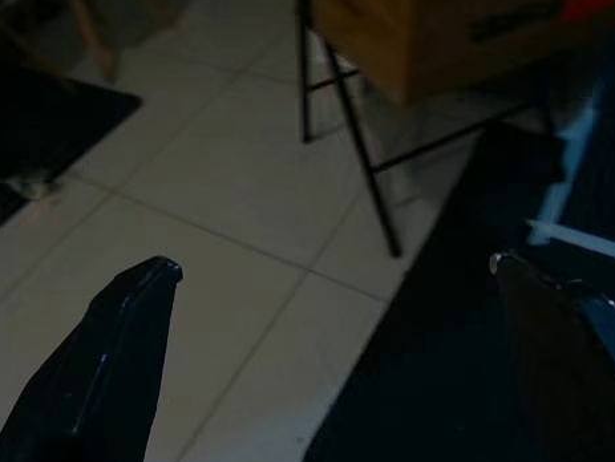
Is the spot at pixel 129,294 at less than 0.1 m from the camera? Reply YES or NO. YES
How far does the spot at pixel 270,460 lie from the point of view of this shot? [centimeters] 83.7
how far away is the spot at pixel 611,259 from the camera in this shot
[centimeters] 96.5
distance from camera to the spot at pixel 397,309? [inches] 37.9
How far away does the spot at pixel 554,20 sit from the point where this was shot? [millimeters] 725
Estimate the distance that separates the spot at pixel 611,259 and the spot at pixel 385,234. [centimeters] 39.4
